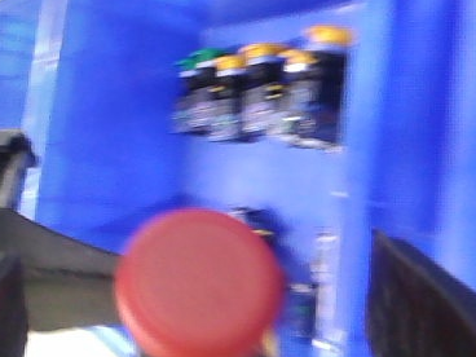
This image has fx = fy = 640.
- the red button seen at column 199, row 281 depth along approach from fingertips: 23 mm
